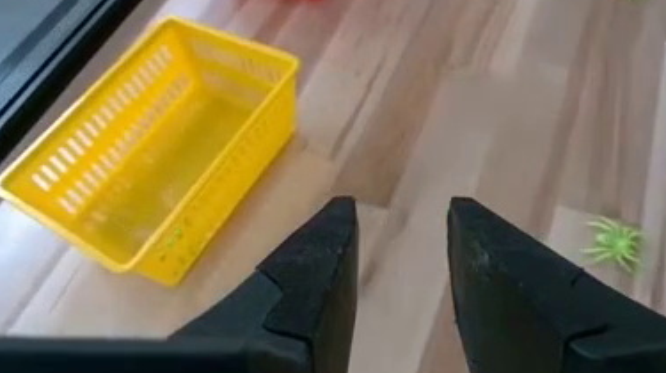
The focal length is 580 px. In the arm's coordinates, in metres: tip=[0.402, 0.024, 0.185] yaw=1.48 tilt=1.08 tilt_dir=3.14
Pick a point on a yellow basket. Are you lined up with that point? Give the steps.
Yellow basket: pixel (148, 158)
Spot straight below the gripper: below the picture
Offset right in the picture ~ -0.179 m
Offset up in the picture ~ 0.178 m
Picture right, in the arm's axes = (cos(yaw), sin(yaw)) = (cos(1.48), sin(1.48)) = (0.091, 0.996)
Picture up, in the arm's axes = (-sin(yaw), cos(yaw)) = (-0.996, 0.091)
Move = offset right * picture right + offset up * picture up = -0.179 * (0.091, 0.996) + 0.178 * (-0.996, 0.091) = (-0.194, -0.162) m
Goal = tip + move = (0.402, 0.024) + (-0.194, -0.162) = (0.208, -0.138) m
Distance to move = sqrt((-0.194)**2 + (-0.162)**2) = 0.253 m
Lined up (within 0.02 m)? 0.253 >= 0.02, so no
